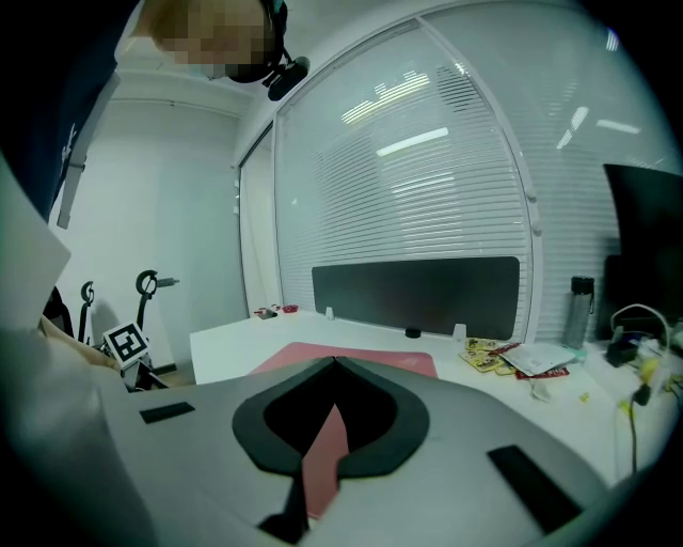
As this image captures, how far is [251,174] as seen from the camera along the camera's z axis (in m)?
1.52

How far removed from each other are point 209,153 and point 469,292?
259.7 cm

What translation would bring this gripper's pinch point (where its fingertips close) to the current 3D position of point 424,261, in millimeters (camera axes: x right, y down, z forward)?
(277, -105, 358)

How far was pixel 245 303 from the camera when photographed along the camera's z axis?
69.69 inches

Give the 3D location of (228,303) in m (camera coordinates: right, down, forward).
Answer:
(-1.223, 0.293, 1.618)

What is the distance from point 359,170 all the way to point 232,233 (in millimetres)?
1656

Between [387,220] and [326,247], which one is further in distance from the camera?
[326,247]

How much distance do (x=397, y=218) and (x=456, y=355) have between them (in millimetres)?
474

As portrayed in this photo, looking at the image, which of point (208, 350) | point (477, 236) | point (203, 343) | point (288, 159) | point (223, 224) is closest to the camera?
point (477, 236)

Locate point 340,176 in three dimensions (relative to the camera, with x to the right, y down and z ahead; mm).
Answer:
(17, -467, 674)

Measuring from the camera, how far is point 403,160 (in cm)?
49.0

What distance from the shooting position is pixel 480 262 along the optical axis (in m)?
0.36

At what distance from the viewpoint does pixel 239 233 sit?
1.70 m

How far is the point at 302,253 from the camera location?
2.959ft

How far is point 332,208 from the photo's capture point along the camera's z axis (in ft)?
2.39

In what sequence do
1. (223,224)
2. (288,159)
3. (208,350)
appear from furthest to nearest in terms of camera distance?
(223,224) → (288,159) → (208,350)

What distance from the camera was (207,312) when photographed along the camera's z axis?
4.708 ft

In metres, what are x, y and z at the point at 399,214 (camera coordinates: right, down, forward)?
(0.223, -0.228, 0.534)

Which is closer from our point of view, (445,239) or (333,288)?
(445,239)

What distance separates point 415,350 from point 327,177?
2.699ft

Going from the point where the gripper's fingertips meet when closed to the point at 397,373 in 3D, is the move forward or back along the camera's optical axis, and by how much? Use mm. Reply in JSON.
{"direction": "back", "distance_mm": 28}

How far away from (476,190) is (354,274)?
0.51m

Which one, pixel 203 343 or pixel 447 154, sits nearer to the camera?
pixel 447 154

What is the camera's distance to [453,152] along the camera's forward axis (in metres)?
0.38

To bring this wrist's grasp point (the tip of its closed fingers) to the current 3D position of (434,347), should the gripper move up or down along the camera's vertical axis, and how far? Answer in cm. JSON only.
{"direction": "down", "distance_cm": 15.3}

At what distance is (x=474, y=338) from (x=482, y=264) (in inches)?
8.68

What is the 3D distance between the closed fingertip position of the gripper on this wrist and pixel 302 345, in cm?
46.5
